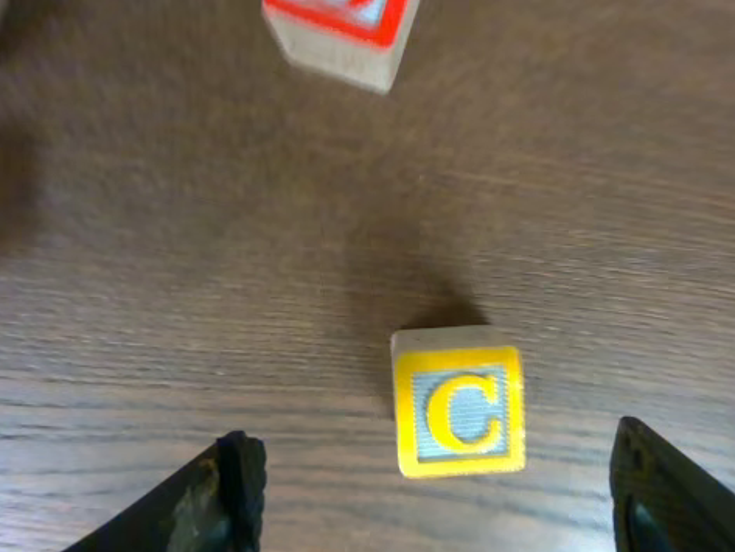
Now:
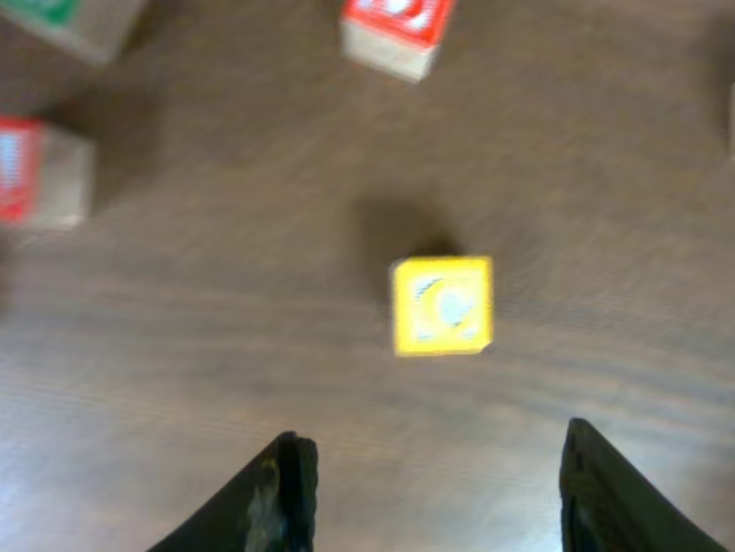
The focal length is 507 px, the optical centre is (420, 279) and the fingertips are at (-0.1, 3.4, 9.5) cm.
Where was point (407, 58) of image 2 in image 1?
[362, 62]
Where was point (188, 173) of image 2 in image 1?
[78, 231]
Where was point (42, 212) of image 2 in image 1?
out of view
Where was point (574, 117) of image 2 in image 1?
[596, 130]
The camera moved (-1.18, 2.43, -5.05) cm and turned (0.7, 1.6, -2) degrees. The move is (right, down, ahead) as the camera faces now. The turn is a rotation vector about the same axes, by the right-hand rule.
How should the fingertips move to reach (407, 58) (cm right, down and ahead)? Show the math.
Same point in image 1: (362, 62)
Lens distortion: small
Without the rotation = (362, 62) rotated by (-0.7, -1.6, 2) degrees = (355, 66)
Disparity in x = 355 − 407 = -52 px
Pixels from centre = 355 − 420 = -65 px
Depth = (focal length × move right − pixels from centre × move ahead) ÷ disparity = (507 × (-1.18) − (-65) × (-5.05)) ÷ (-52) = (-598.26 − 328.25) ÷ (-52) = -926.51 ÷ (-52) = 17.8 cm
Right of the camera = (x − centre x) × depth ÷ focal length = (407 − 420) × 17.8 ÷ 507 = -0.5 cm
Down from the camera = (y − centre y) × depth ÷ focal length = (58 − 279) × 17.8 ÷ 507 = -7.8 cm
From the fingertips = (right, down, depth) − fingertips = (-0.5, -7.8, 17.8) − (-0.1, 3.4, 9.5) = (-0.4, -11.2, 8.3) cm
Between the fingers? no
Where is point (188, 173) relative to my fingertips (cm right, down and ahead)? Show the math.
Same point in image 1: (78, 231)
Lens distortion: small
Without the rotation = (78, 231) rotated by (-0.7, -1.6, 2) degrees = (59, 224)
Disparity in x = 59 − 188 = -129 px
Pixels from centre = 59 − 420 = -361 px
Depth = (focal length × move right − pixels from centre × move ahead) ÷ disparity = (507 × (-1.18) − (-361) × (-5.05)) ÷ (-129) = (-598.26 − 1823.05) ÷ (-129) = -2421.31 ÷ (-129) = 18.8 cm
Right of the camera = (x − centre x) × depth ÷ focal length = (188 − 420) × 18.8 ÷ 507 = -8.6 cm
Down from the camera = (y − centre y) × depth ÷ focal length = (173 − 279) × 18.8 ÷ 507 = -3.9 cm
From the fingertips = (right, down, depth) − fingertips = (-8.6, -3.9, 18.8) − (-0.1, 3.4, 9.5) = (-8.5, -7.3, 9.3) cm
Between the fingers? no
